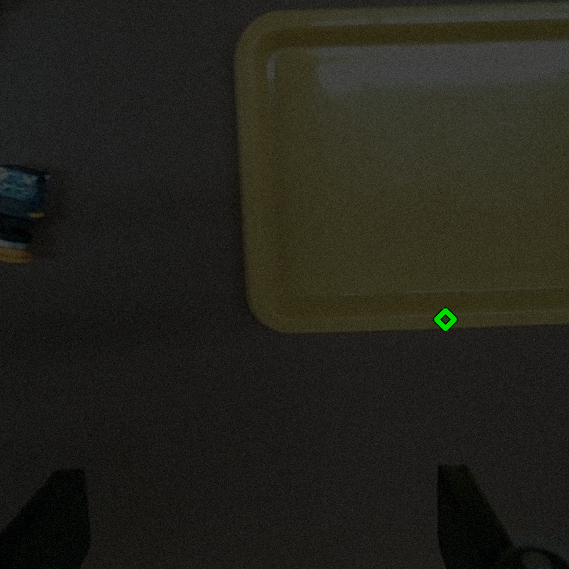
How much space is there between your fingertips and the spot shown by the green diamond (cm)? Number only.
37.5
